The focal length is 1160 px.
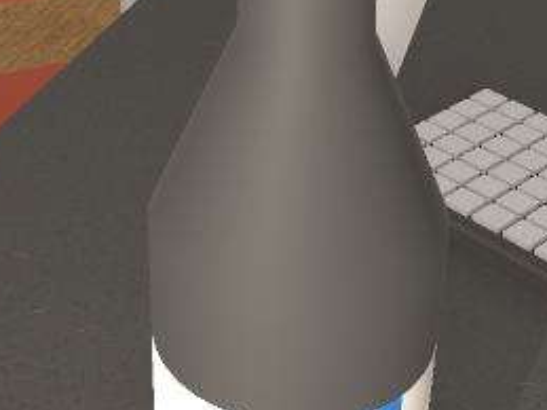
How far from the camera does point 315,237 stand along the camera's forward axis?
26.1 centimetres

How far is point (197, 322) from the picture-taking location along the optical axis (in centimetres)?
27.7

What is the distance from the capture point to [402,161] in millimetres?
269

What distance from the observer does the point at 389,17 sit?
375mm

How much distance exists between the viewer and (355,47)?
256 millimetres

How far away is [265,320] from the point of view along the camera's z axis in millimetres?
267
